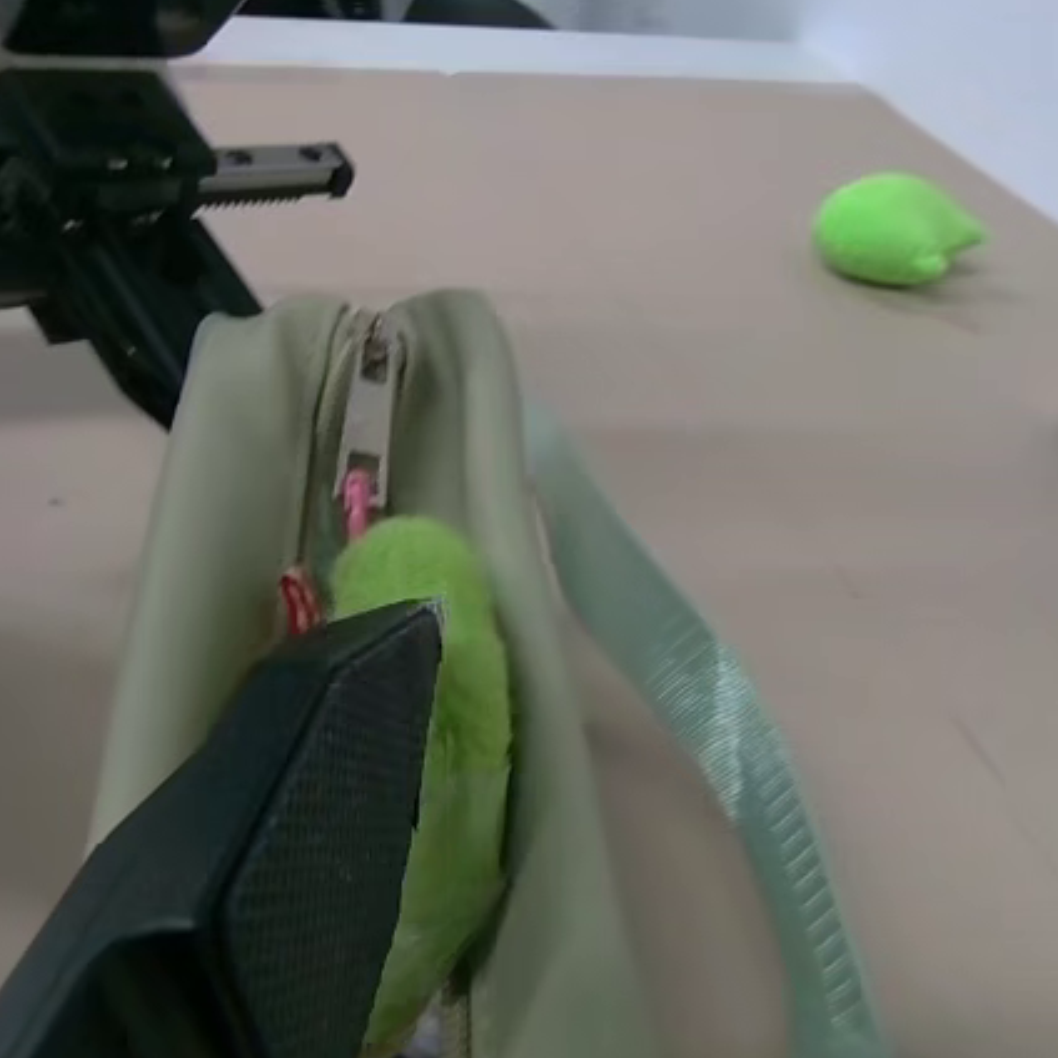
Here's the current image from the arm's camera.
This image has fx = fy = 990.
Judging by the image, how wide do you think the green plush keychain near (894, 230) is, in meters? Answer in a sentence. It measures about 0.078 metres.
